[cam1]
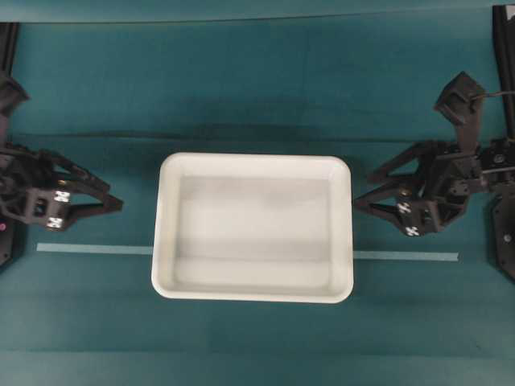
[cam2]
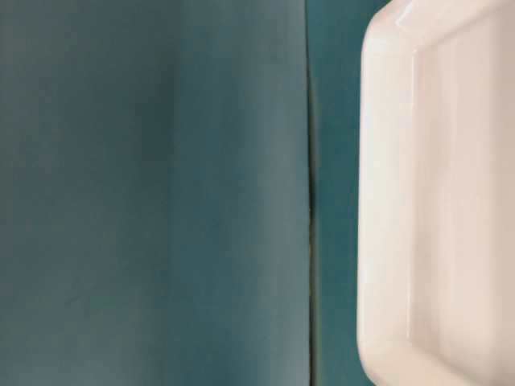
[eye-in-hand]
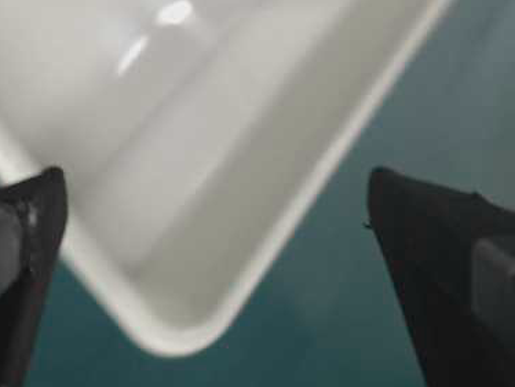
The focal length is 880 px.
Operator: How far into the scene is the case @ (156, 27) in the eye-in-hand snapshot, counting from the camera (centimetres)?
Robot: The camera is 35.0cm from the case @ (156, 27) in the eye-in-hand snapshot.
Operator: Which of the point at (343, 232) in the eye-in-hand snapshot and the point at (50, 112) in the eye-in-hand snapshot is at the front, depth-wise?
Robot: Should be the point at (50, 112) in the eye-in-hand snapshot.
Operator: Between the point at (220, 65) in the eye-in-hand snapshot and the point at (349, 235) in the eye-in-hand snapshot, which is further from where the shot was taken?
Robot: The point at (349, 235) in the eye-in-hand snapshot is farther.
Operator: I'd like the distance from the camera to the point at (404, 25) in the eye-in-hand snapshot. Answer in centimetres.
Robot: Estimated at 41.9cm.
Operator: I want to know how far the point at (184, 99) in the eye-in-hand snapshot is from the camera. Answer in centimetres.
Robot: Roughly 36.0cm from the viewpoint.
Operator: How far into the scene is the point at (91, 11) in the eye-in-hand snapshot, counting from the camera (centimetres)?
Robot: Roughly 32.7cm.
